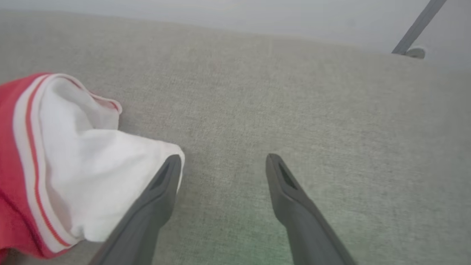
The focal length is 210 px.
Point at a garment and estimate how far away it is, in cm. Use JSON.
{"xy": [51, 172], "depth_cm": 10.5}
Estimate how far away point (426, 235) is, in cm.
13.8
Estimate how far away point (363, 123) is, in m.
0.188
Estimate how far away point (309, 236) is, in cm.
6.5
